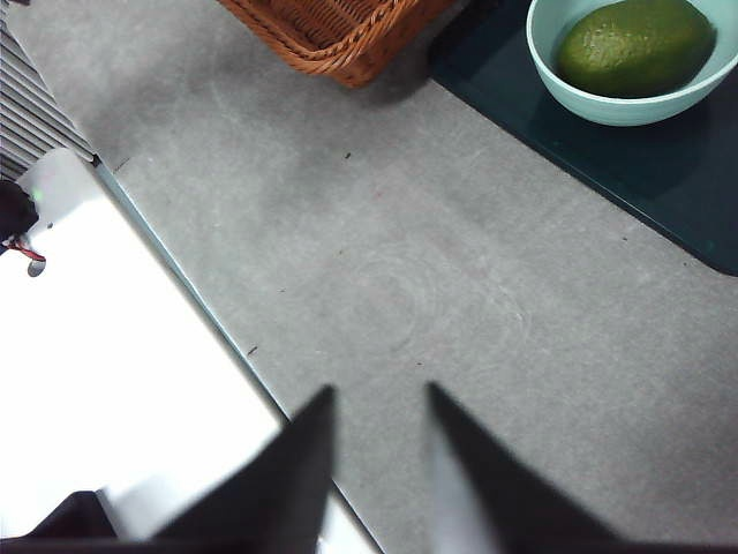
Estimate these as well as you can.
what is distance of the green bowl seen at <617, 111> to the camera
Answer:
It's about 27.9 cm away.
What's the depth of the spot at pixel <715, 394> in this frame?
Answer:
About 27.0 cm from the camera.
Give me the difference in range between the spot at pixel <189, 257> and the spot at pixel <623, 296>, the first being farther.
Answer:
Close to 10.1 cm.
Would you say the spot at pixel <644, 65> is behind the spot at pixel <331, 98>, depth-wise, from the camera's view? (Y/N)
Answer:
N
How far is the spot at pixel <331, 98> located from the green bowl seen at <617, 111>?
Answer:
Roughly 21.6 cm in a straight line.
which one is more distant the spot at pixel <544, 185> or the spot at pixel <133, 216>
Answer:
The spot at pixel <133, 216> is more distant.
